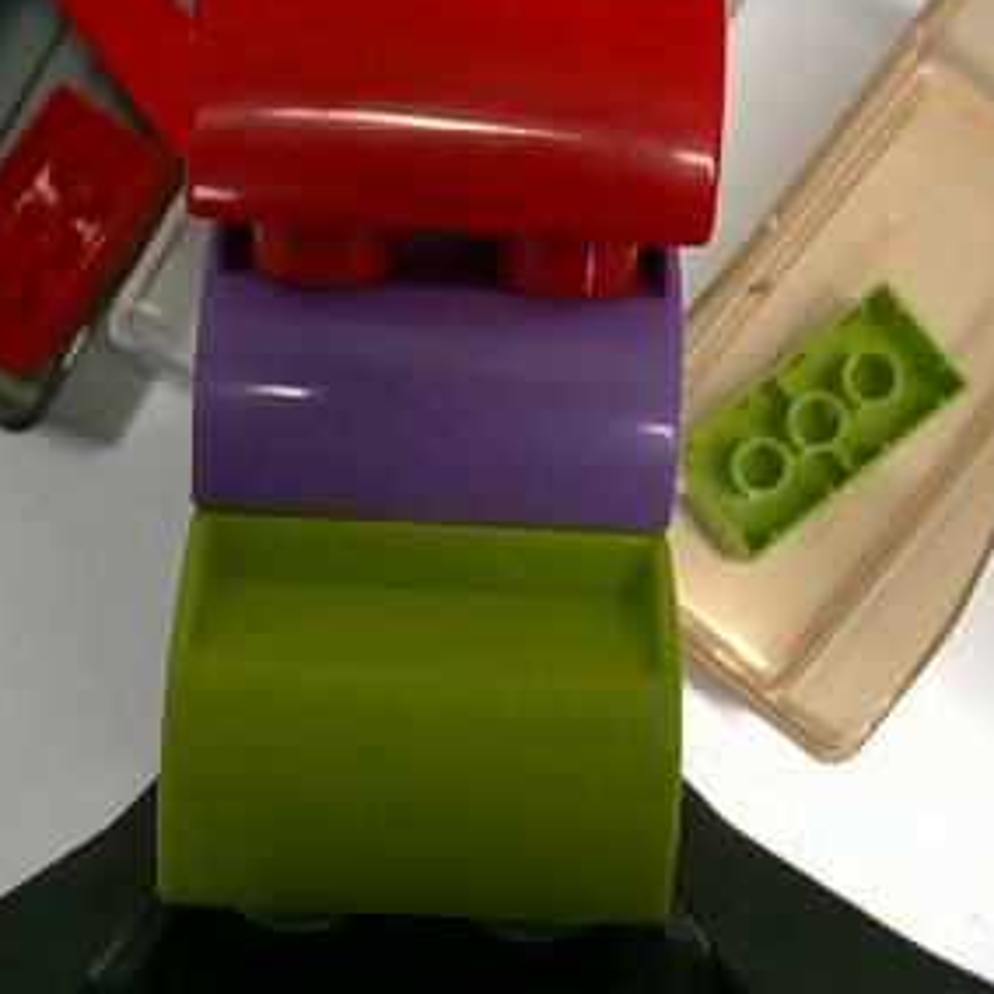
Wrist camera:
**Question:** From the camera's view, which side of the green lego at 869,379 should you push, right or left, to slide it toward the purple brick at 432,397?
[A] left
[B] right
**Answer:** B

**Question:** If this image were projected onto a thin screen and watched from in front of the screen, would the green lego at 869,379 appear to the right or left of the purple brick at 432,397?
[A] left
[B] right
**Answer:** B

